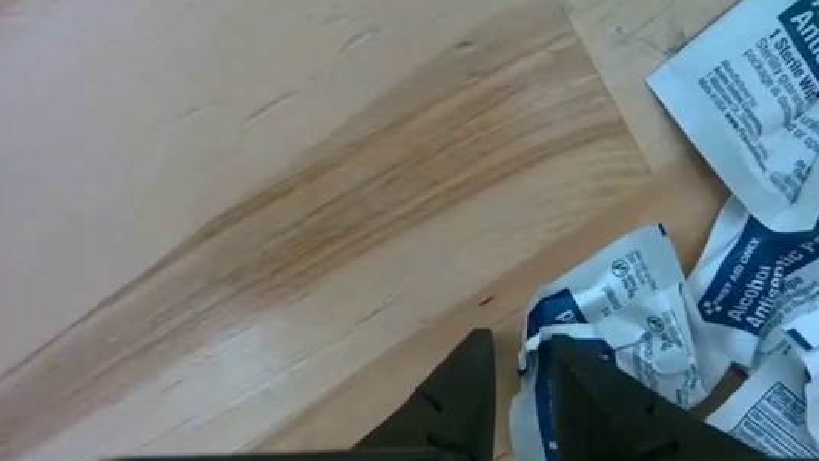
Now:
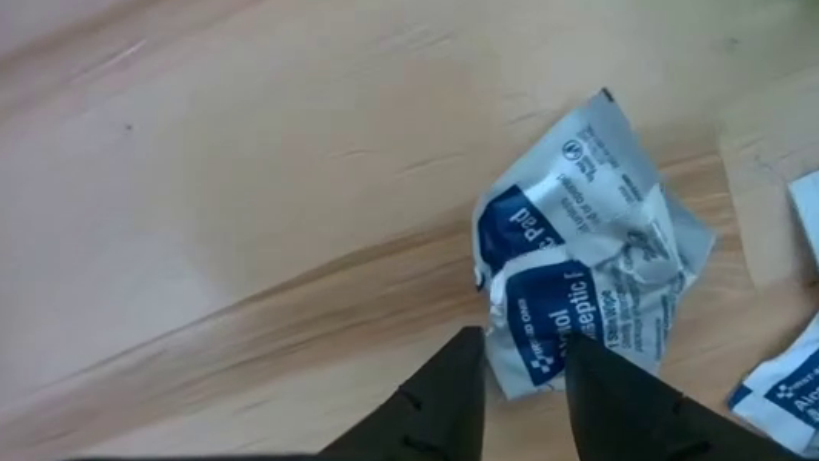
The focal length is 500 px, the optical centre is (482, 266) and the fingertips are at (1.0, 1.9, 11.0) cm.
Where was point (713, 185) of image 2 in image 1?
[577, 69]
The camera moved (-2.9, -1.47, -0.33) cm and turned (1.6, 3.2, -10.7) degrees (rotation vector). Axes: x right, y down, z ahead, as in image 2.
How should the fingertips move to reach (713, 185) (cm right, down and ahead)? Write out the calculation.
In image 1: (577, 69)
Lens distortion: small
Corrected for the turn = (577, 69) rotated by (-1.6, -3.2, 10.7) degrees = (580, 105)
Shift in x = 580 − 713 = -133 px
Pixels from centre = 580 − 482 = 98 px
Depth = (focal length × move right − pixels from centre × move ahead) / shift = (500 × (-2.9) − 98 × (-0.33)) / (-133) = (-1450 − (-32.34)) / (-133) = -1417.66 / (-133) = 10.7 cm
Right of the camera = (x − centre x) × depth / focal length = (713 − 482) × 10.7 / 500 = 4.9 cm
Down from the camera = (y − centre y) × depth / focal length = (185 − 266) × 10.7 / 500 = -1.7 cm
From the fingertips = (right, down, depth) − fingertips = (4.9, -1.7, 10.7) − (1.0, 1.9, 11.0) = (3.9, -3.6, -0.3) cm
Is that point where the fingertips would close? no
